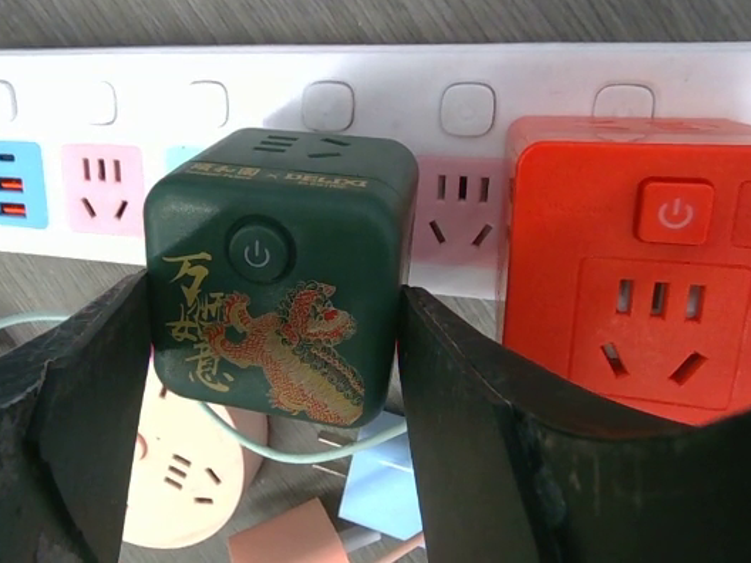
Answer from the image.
object width the dark green dragon-printed cube plug at x=279, y=215	2.2 in
closer one (the long white plastic power strip at x=438, y=97, the dark green dragon-printed cube plug at x=279, y=215)	the dark green dragon-printed cube plug
